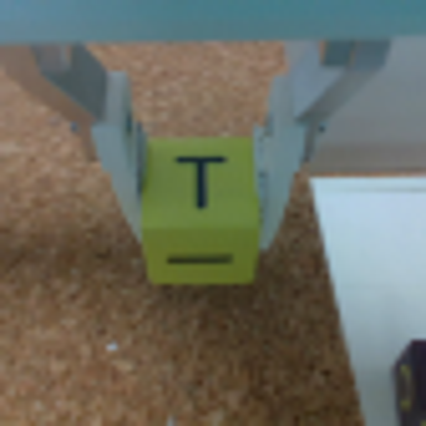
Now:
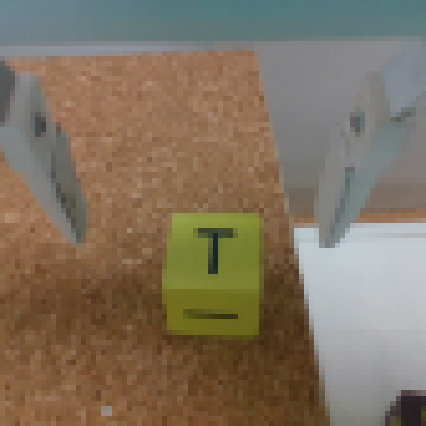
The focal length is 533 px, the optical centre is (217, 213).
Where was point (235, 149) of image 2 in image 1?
[248, 84]
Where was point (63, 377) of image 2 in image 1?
[64, 312]
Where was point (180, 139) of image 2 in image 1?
[188, 73]
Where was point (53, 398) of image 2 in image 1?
[53, 332]
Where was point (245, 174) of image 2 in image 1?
[259, 109]
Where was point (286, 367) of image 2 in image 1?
[303, 305]
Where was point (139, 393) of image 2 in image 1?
[145, 328]
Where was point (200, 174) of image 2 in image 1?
[210, 109]
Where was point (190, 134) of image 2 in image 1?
[199, 68]
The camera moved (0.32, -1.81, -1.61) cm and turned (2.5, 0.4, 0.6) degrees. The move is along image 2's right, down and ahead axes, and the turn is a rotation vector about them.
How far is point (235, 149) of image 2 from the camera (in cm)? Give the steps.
Match in image 1: (248, 84)
Lens distortion: small
With the camera's turn undone = (248, 84) rotated by (-2.5, -0.4, -0.6) degrees = (243, 108)
Disparity in y = 108 - 149 = -41 px
Pixels from centre = 108 - 213 = -105 px
Depth = (focal length * move down - pixels from centre * move ahead) / disparity = (533 * (-1.81) - (-105) * (-1.61)) / (-41) = (-964.73 - 169.05) / (-41) = -1133.78 / (-41) = 27.7 cm
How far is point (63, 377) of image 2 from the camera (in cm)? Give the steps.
Match in image 1: (64, 312)
Lens distortion: small
With the camera's turn undone = (64, 312) rotated by (-2.5, -0.4, -0.6) degrees = (60, 338)
Disparity in y = 338 - 377 = -39 px
Pixels from centre = 338 - 213 = 125 px
Depth = (focal length * move down - pixels from centre * move ahead) / disparity = (533 * (-1.81) - 125 * (-1.61)) / (-39) = (-964.73 - (-201.25)) / (-39) = -763.48 / (-39) = 19.6 cm
